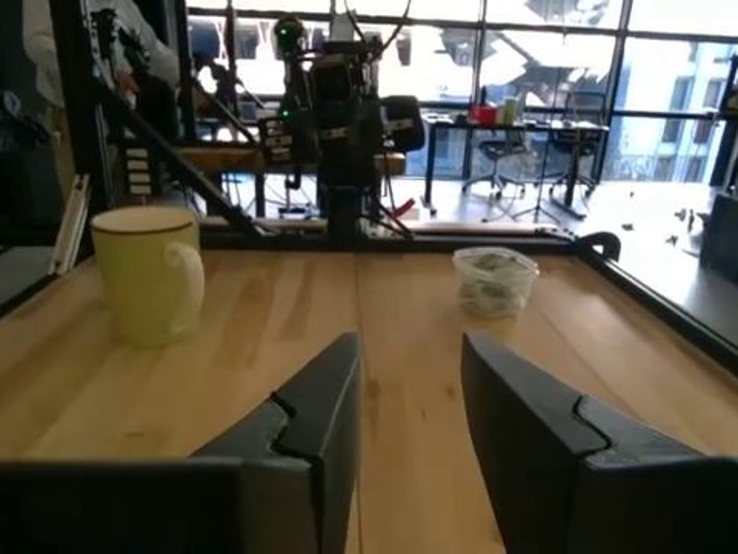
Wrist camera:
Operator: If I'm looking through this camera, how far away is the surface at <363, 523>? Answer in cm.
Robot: Approximately 29.4 centimetres.
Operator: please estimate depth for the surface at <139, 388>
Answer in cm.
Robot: Close to 41.2 centimetres.
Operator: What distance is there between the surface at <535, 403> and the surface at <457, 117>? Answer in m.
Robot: Estimated: 4.104 metres.
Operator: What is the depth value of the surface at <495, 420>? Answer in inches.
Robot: 3.4 inches or so.
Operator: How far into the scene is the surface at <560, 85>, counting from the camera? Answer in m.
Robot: The camera is 4.222 metres from the surface at <560, 85>.
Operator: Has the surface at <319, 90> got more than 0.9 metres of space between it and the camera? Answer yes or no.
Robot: No
